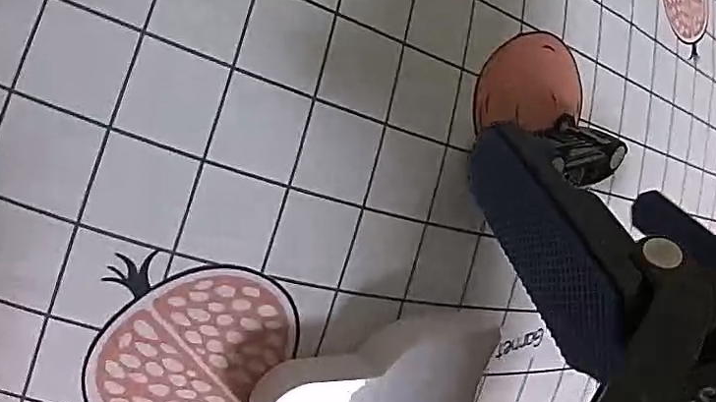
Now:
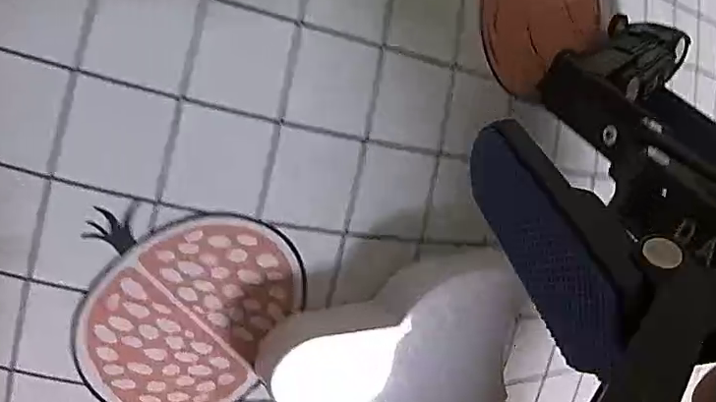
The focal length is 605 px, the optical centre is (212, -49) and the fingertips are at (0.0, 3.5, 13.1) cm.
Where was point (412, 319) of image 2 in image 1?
[392, 370]
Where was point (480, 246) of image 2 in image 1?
[456, 307]
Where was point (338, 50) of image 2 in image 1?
[346, 124]
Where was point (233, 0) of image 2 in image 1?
[257, 74]
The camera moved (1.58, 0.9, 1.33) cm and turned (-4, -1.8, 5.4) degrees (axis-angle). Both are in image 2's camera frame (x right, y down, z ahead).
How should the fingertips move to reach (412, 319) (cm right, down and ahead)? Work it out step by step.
Same point in image 1: (392, 370)
Lens distortion: too large to triangulate
Depth ≈ 13.8 cm
Right of the camera ≈ 5.5 cm
Down from the camera ≈ 10.2 cm
From the fingertips = (right, down, depth) − fingertips = (5.5, 10.2, 13.8) − (0.0, 3.5, 13.1) = (5.5, 6.7, 0.7) cm
Would closing now pinch that exact spot? no
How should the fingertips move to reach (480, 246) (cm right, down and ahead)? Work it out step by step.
Same point in image 1: (456, 307)
Lens distortion: too large to triangulate
Depth ≈ 17.3 cm
Right of the camera ≈ 9.1 cm
Down from the camera ≈ 10.0 cm
From the fingertips = (right, down, depth) − fingertips = (9.1, 10.0, 17.3) − (0.0, 3.5, 13.1) = (9.1, 6.5, 4.2) cm
Would closing now pinch that exact spot? no
